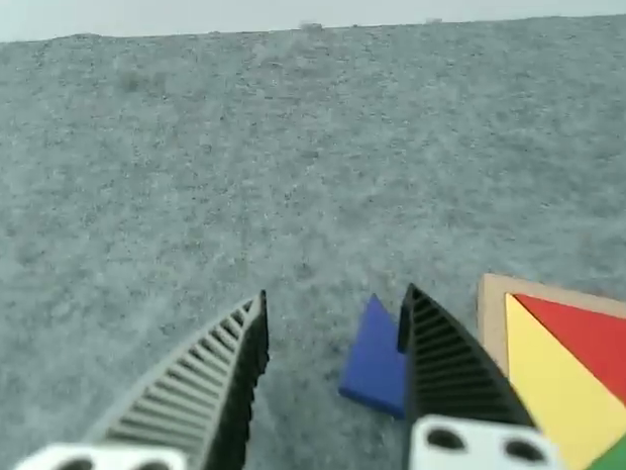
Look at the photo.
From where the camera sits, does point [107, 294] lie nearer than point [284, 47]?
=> yes
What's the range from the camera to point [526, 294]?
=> approximately 194 mm
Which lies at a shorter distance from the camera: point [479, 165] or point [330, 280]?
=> point [330, 280]
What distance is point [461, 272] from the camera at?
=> approximately 220 mm
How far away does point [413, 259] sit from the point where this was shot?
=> approximately 223 mm
